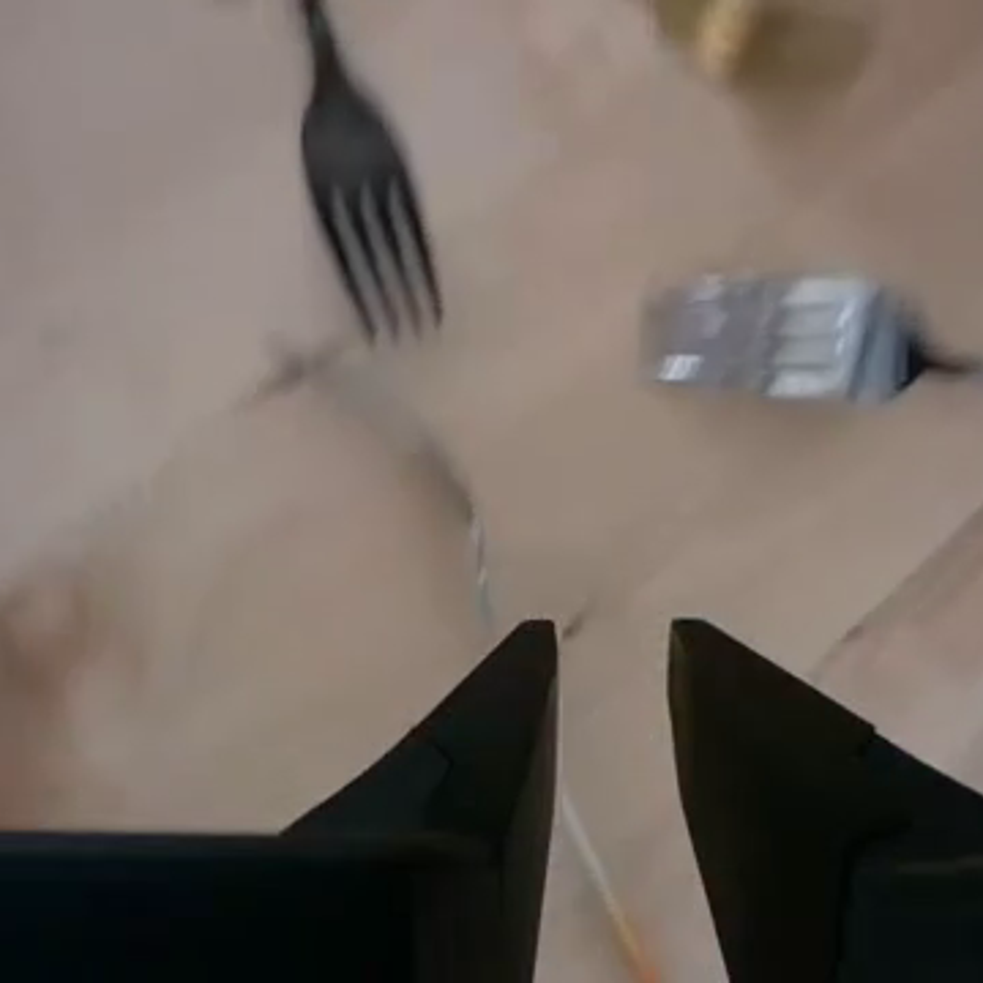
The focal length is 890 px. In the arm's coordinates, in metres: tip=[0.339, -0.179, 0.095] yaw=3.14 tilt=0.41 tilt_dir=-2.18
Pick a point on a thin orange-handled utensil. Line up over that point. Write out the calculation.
Thin orange-handled utensil: pixel (476, 558)
Spot straight below the gripper: (464, 574)
Offset right in the picture ≈ 0.003 m
Offset up in the picture ≈ 0.003 m
Picture right, in the arm's axes = (cos(yaw), sin(yaw)) = (cos(3.14), sin(3.14)) = (-1.000, 0.002)
Picture up, in the arm's axes = (-sin(yaw), cos(yaw)) = (-0.002, -1.000)
Move = offset right * picture right + offset up * picture up = 0.003 * (-1.000, 0.002) + 0.003 * (-0.002, -1.000) = (-0.003, -0.003) m
Goal = tip + move = (0.339, -0.179) + (-0.003, -0.003) = (0.336, -0.182) m
Length of the move = sqrt((-0.003)^2 + (-0.003)^2) = 0.004 m
Lined up before the move (within 0.02 m)? 0.004 < 0.02, so yes
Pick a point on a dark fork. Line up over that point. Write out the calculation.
Dark fork: pixel (361, 189)
Spot straight below the gripper: (464, 574)
Offset right in the picture ≈ -0.023 m
Offset up in the picture ≈ 0.090 m
Picture right, in the arm's axes = (cos(yaw), sin(yaw)) = (cos(3.14), sin(3.14)) = (-1.000, 0.002)
Picture up, in the arm's axes = (-sin(yaw), cos(yaw)) = (-0.002, -1.000)
Move = offset right * picture right + offset up * picture up = -0.023 * (-1.000, 0.002) + 0.090 * (-0.002, -1.000) = (0.023, -0.090) m
Goal = tip + move = (0.339, -0.179) + (0.023, -0.090) = (0.362, -0.269) m
Length of the move = sqrt(0.023^2 + (-0.090)^2) = 0.093 m
Lined up before the move (within 0.02 m)? 0.093 >= 0.02, so no
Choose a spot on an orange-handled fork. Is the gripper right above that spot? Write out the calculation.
Orange-handled fork: pixel (793, 334)
Spot straight below the gripper: (464, 574)
Offset right in the picture ≈ 0.074 m
Offset up in the picture ≈ 0.056 m
Picture right, in the arm's axes = (cos(yaw), sin(yaw)) = (cos(3.14), sin(3.14)) = (-1.000, 0.002)
Picture up, in the arm's axes = (-sin(yaw), cos(yaw)) = (-0.002, -1.000)
Move = offset right * picture right + offset up * picture up = 0.074 * (-1.000, 0.002) + 0.056 * (-0.002, -1.000) = (-0.074, -0.056) m
Goal = tip + move = (0.339, -0.179) + (-0.074, -0.056) = (0.265, -0.235) m
Length of the move = sqrt((-0.074)^2 + (-0.056)^2) = 0.093 m
Lined up (within 0.02 m)? 0.093 >= 0.02, so no
